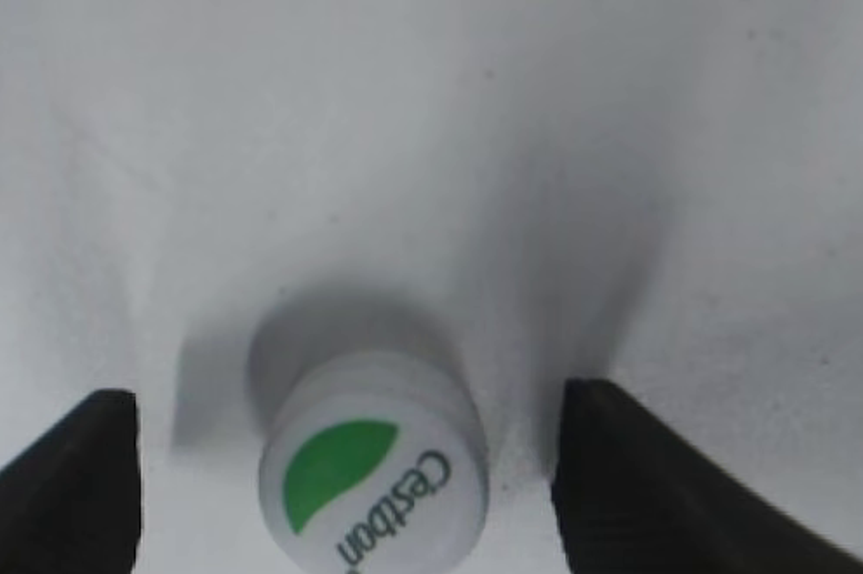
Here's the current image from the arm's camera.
**What lateral correction lines the TCP up with the cap? Report lengths in millimeters.**
2 mm right

